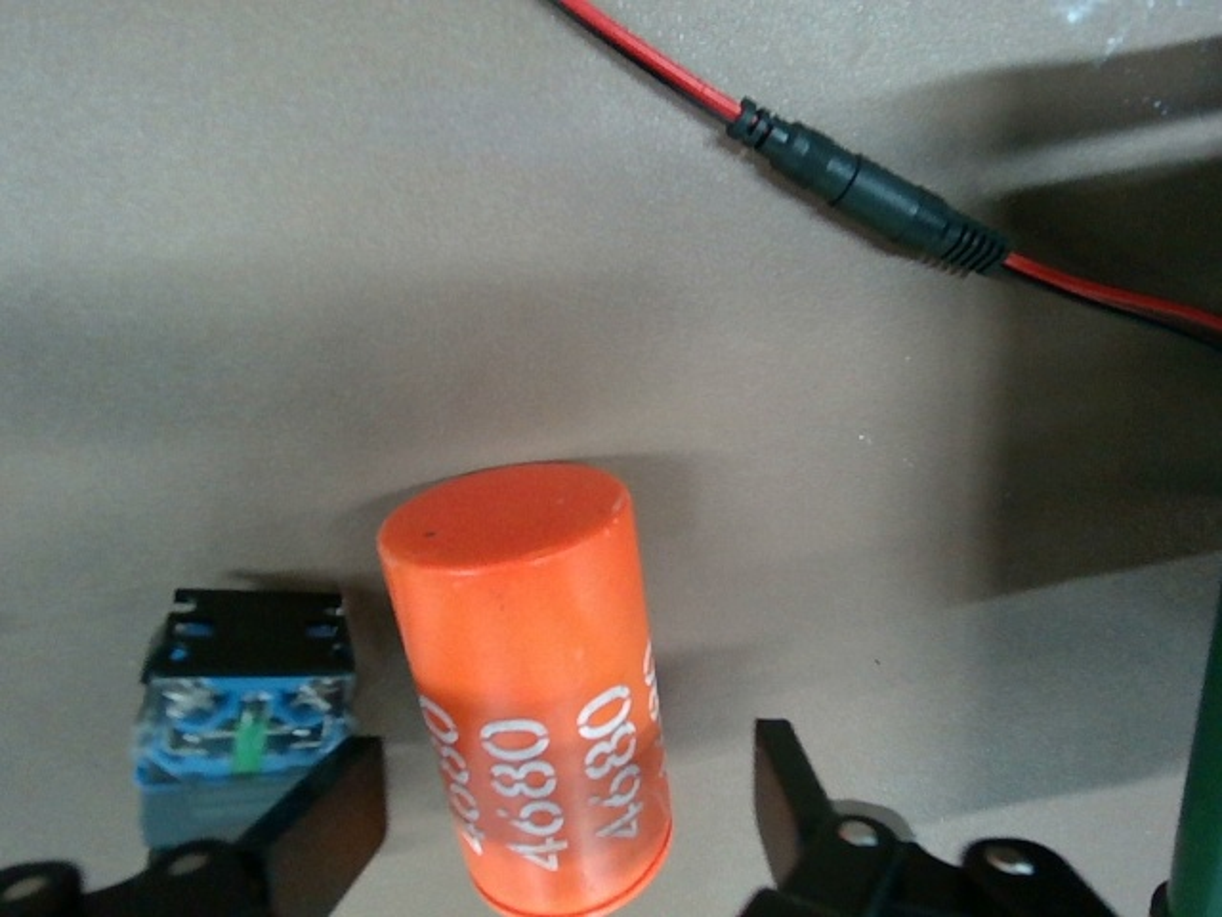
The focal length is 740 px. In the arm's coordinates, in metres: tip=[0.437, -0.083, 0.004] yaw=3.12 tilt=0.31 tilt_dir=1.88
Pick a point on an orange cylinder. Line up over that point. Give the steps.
Orange cylinder: pixel (533, 688)
Where the gripper would land: (570, 746)
Error right in the picture ≈ -0.006 m
Error up in the picture ≈ 0.038 m
Picture right, in the arm's axes = (cos(yaw), sin(yaw)) = (cos(3.12), sin(3.12)) = (-1.000, 0.022)
Picture up, in the arm's axes = (-sin(yaw), cos(yaw)) = (-0.022, -1.000)
Move = error right × picture right + error up × picture up = -0.006 × (-1.000, 0.022) + 0.038 × (-0.022, -1.000) = (0.005, -0.038) m
Goal = tip + move = (0.437, -0.083) + (0.005, -0.038) = (0.442, -0.121) m
Length of the move = √(0.005² + (-0.038)²) = 0.038 m
Lined up to begin with (within 0.02 m)? 0.038 ≥ 0.02, so no
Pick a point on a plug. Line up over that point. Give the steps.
Plug: pixel (879, 193)
Where the gripper would land: (570, 746)
Error right in the picture ≈ 0.064 m
Error up in the picture ≈ 0.113 m
Picture right, in the arm's axes = (cos(yaw), sin(yaw)) = (cos(3.12), sin(3.12)) = (-1.000, 0.022)
Picture up, in the arm's axes = (-sin(yaw), cos(yaw)) = (-0.022, -1.000)
Move = error right × picture right + error up × picture up = 0.064 × (-1.000, 0.022) + 0.113 × (-0.022, -1.000) = (-0.066, -0.112) m
Goal = tip + move = (0.437, -0.083) + (-0.066, -0.112) = (0.371, -0.195) m
Length of the move = √((-0.066)² + (-0.112)²) = 0.130 m
Lined up to begin with (within 0.02 m)? 0.130 ≥ 0.02, so no
